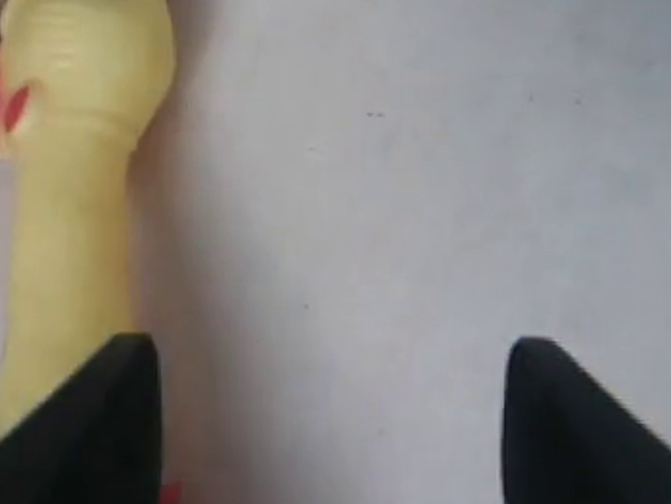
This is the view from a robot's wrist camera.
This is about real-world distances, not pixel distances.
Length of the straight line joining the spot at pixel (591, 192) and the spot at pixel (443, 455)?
The spot at pixel (443, 455) lies at a distance from the spot at pixel (591, 192) of about 7.4 cm.
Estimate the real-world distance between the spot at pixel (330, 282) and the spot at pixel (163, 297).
Measured point to point, the spot at pixel (330, 282) and the spot at pixel (163, 297) are 4.5 cm apart.
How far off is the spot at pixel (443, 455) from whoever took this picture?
The spot at pixel (443, 455) appears at a camera distance of 23.5 cm.
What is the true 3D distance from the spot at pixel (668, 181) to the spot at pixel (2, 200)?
The real-world distance between the spot at pixel (668, 181) and the spot at pixel (2, 200) is approximately 18.0 cm.
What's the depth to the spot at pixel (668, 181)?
The spot at pixel (668, 181) lies at roughly 23.6 cm from the camera.
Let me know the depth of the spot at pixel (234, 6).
The spot at pixel (234, 6) is at a depth of 26.7 cm.
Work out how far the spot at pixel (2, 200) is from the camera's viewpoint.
Seen from the camera, the spot at pixel (2, 200) lies at a depth of 26.9 cm.
